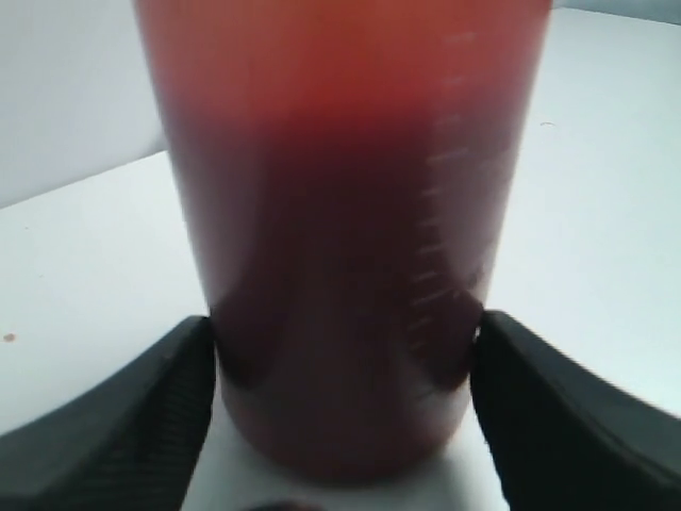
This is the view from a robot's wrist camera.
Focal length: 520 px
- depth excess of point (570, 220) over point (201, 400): 9.8 centimetres
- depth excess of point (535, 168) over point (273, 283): 16.4 centimetres
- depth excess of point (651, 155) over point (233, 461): 12.9 centimetres
